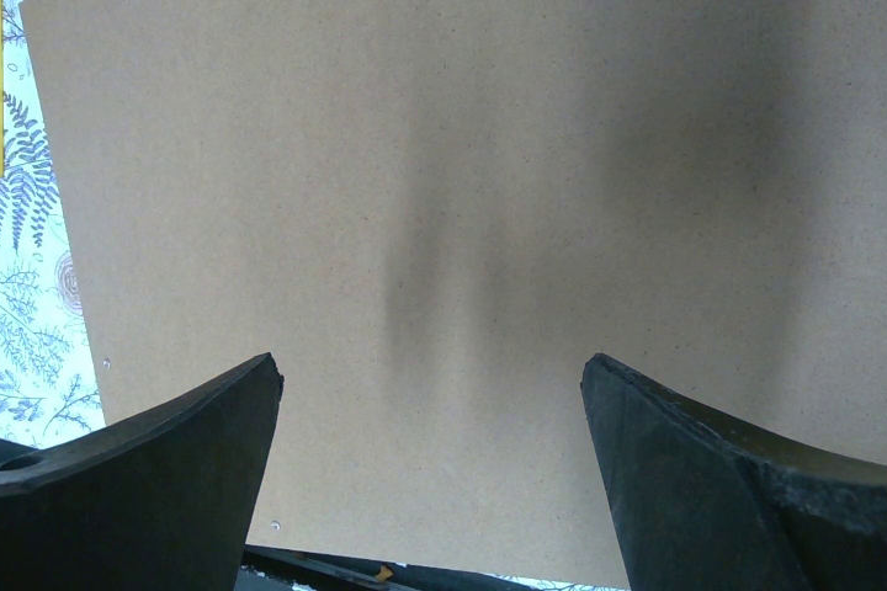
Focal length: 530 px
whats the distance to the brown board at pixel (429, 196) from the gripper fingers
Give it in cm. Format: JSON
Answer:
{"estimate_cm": 9.1}
